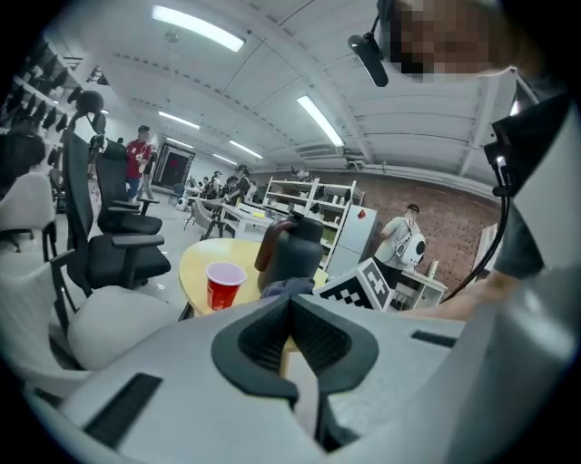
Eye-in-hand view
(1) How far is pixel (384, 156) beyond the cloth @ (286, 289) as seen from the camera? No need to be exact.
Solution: 233 cm
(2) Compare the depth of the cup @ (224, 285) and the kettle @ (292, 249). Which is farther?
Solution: The kettle
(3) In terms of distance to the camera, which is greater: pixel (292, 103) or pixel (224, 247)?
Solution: Pixel (292, 103)
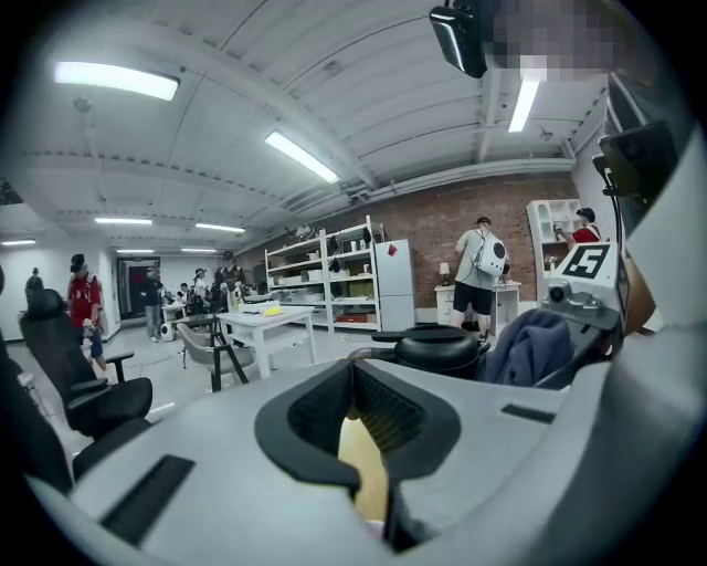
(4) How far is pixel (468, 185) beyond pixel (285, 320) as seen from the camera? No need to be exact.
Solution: 118 cm
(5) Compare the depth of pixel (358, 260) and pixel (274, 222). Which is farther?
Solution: Pixel (274, 222)
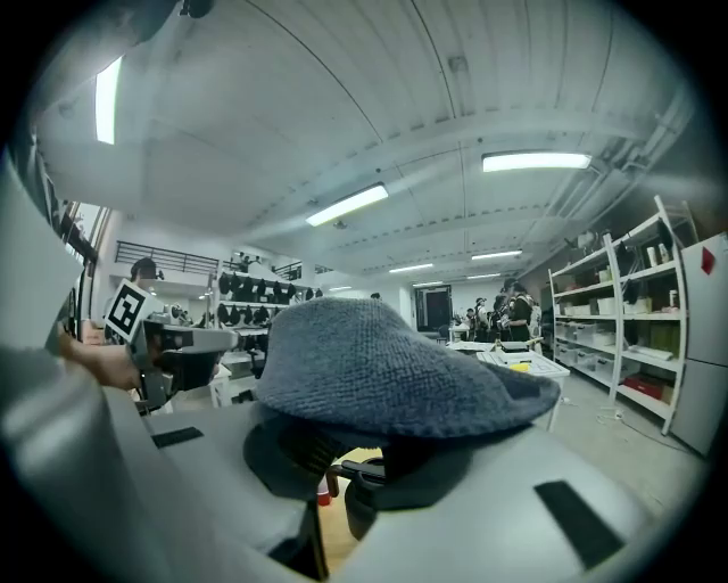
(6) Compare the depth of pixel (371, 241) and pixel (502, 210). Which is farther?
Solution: Pixel (371, 241)
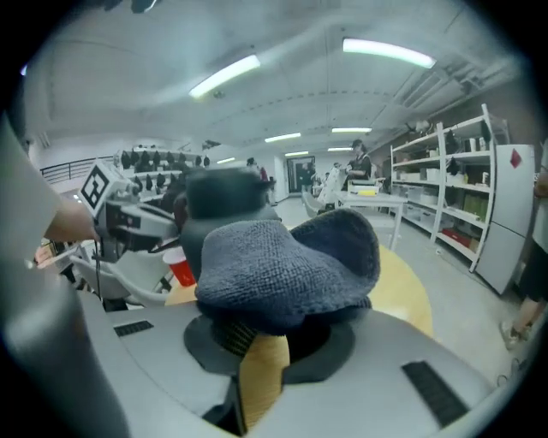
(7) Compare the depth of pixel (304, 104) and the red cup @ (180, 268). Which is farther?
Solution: Pixel (304, 104)
